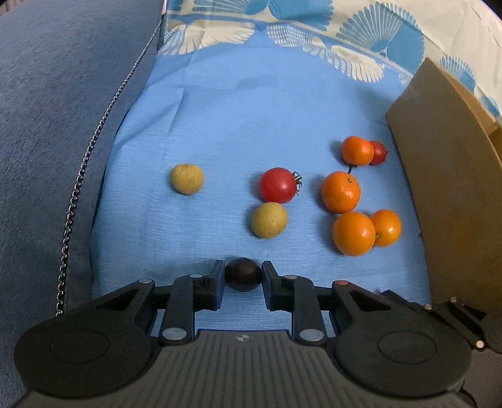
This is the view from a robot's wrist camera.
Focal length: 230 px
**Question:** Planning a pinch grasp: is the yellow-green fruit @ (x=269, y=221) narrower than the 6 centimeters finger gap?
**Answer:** Yes.

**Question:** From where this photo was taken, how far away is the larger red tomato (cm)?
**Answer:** 18.8 centimeters.

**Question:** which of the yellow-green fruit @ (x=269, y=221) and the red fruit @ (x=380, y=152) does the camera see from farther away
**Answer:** The red fruit.

